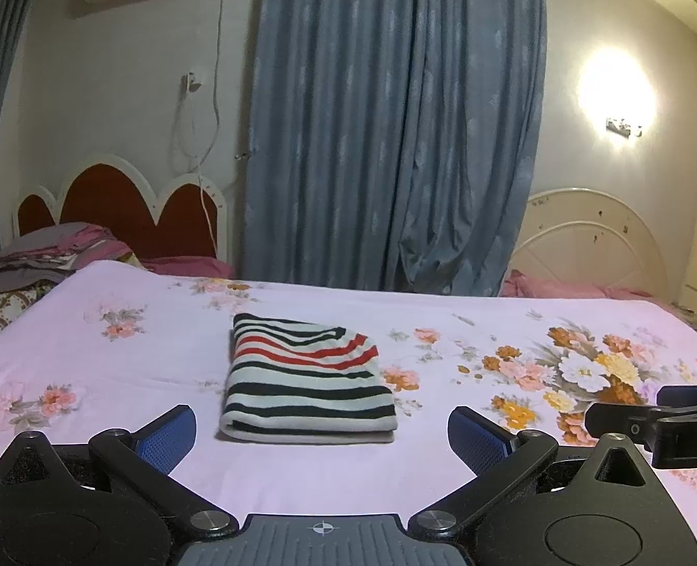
- I want to know how far the surface at (592, 301) is from the camera. Give it in meters. No need to be exact.
- 1.0 m.
- Which object has the greater depth, the surface at (224, 89) or the striped garment at (305, 387)?
- The surface at (224, 89).
- For the surface at (333, 424) and the surface at (485, 86), whose distance to the camera is larger?
- The surface at (485, 86).
- which one closer to camera, the surface at (573, 114) or the surface at (379, 493)?
- The surface at (379, 493).
- Distance, the striped garment at (305, 387) to the surface at (224, 89)? Give it in meters. No need to be exact.
- 1.8 m.
- Along the viewing direction, how far away is the surface at (444, 14)? Give it in meters. No need to be exact.
- 1.6 m.
- Length of the straight line joining the surface at (592, 301) and the surface at (573, 114)? Give it in meters. No need to be exact.
- 1.5 m.
